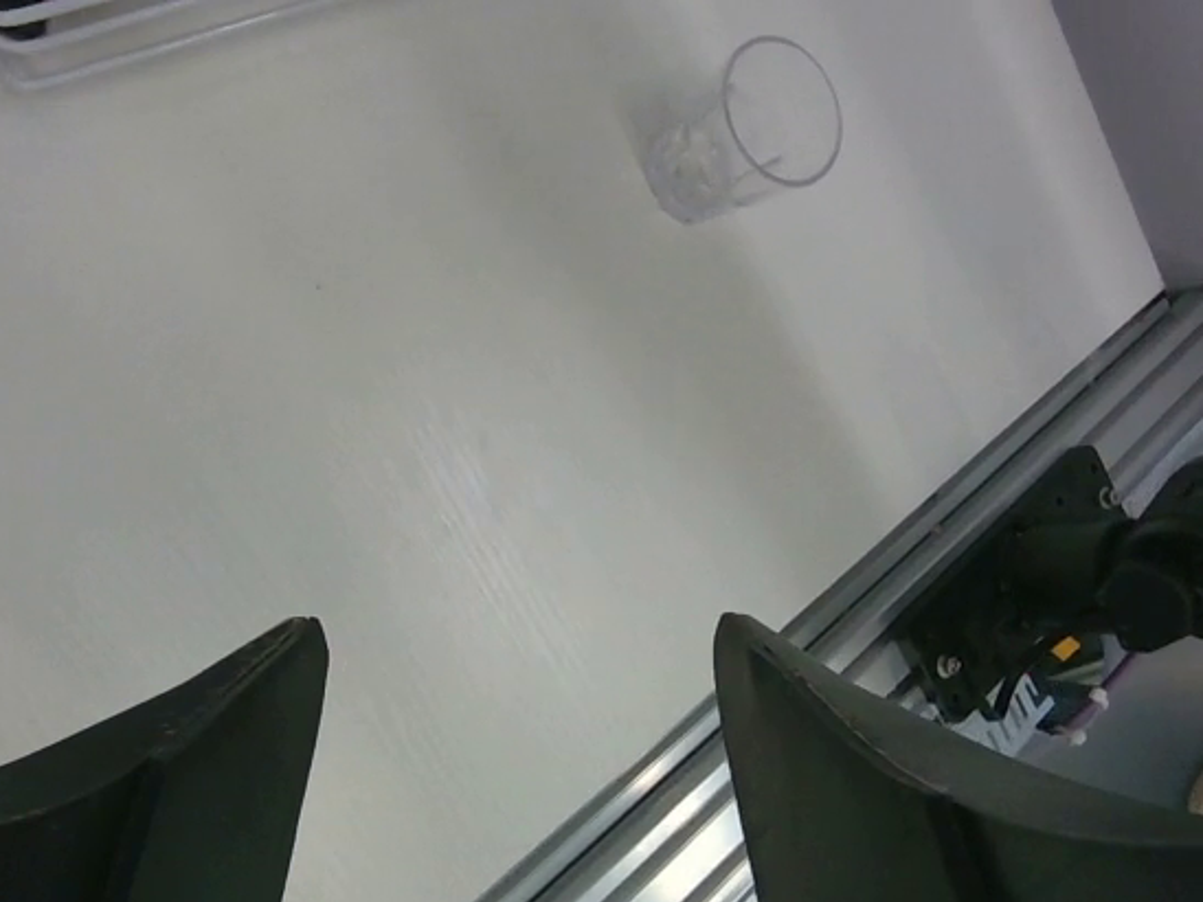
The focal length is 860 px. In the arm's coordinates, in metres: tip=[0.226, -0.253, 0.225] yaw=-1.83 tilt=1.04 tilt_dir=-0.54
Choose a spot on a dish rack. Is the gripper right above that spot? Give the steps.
Dish rack: at (40, 42)
Going straight down, the gripper lands at: (301, 630)
Gap right in the image ≈ -0.100 m
Gap up in the image ≈ 0.203 m
Image right, in the arm's axes = (cos(yaw), sin(yaw)) = (cos(-1.83), sin(-1.83)) = (-0.256, -0.967)
Image up, in the arm's axes = (-sin(yaw), cos(yaw)) = (0.967, -0.256)
Move = gap right · image right + gap up · image up = -0.100 · (-0.256, -0.967) + 0.203 · (0.967, -0.256) = (0.222, 0.045) m
New position = tip + move = (0.226, -0.253) + (0.222, 0.045) = (0.448, -0.208) m
Distance to move = √(0.222² + 0.045²) = 0.227 m
Lined up (within 0.02 m)? 0.227 ≥ 0.02, so no
